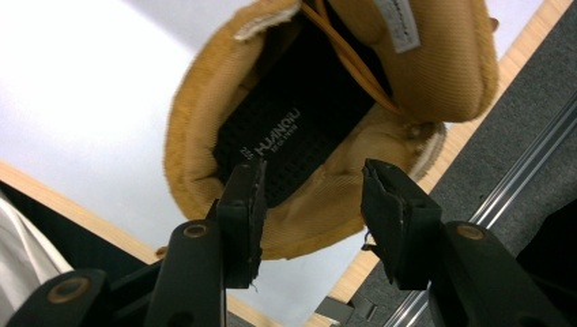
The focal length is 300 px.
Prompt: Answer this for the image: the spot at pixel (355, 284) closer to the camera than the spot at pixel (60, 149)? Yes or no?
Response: no

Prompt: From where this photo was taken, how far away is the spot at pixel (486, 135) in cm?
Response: 94 cm.

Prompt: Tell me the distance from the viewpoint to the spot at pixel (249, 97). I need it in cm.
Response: 20 cm from the camera.

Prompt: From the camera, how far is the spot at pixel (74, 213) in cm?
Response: Somewhere near 25 cm.

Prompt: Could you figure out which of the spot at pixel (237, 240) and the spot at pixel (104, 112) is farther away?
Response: Looks like the spot at pixel (104, 112).

